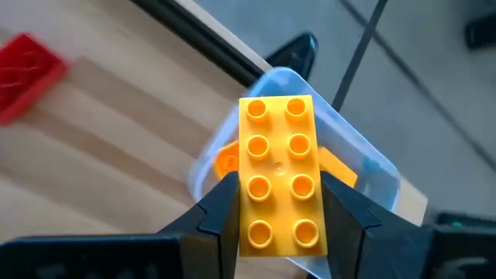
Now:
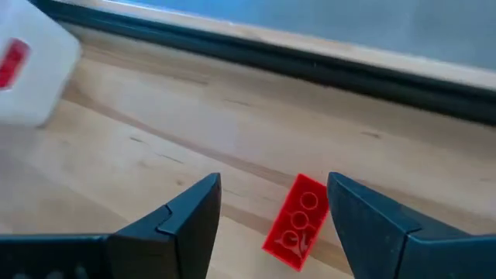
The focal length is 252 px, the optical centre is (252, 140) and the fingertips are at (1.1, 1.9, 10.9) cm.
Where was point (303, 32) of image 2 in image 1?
out of view
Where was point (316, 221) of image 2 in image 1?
[28, 82]
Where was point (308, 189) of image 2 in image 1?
[31, 50]
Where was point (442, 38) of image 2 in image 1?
out of view
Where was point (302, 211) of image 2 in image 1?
[15, 69]
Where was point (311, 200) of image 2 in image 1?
[32, 61]
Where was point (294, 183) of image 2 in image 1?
[13, 40]
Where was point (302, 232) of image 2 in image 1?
[8, 89]
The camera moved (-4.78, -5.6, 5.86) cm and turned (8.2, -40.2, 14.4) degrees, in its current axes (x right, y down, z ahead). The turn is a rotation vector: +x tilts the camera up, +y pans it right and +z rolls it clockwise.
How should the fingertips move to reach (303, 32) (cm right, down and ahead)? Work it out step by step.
Match in image 1: out of view, so can't triangulate
Depth ≈ 24.0 cm
Right of the camera = (x - centre x) · depth / focal length = (303 - 252) · 24.0 / 252 = 4.9 cm
Down from the camera = (y - centre y) · depth / focal length = (32 - 140) · 24.0 / 252 = -10.3 cm
From the fingertips = (right, down, depth) - fingertips = (4.9, -10.3, 24.0) - (1.1, 1.9, 10.9) = (3.8, -12.2, 13.1) cm
If I closed now, would that point be between the fingertips? no
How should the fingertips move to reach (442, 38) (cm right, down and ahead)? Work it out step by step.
Match in image 1: out of view, so can't triangulate
Depth ≈ 20.7 cm
Right of the camera ≈ 15.8 cm
Down from the camera ≈ -8.5 cm
From the fingertips = (right, down, depth) - fingertips = (15.8, -8.5, 20.7) - (1.1, 1.9, 10.9) = (14.7, -10.4, 9.8) cm
If I closed now, would that point be between the fingertips? no
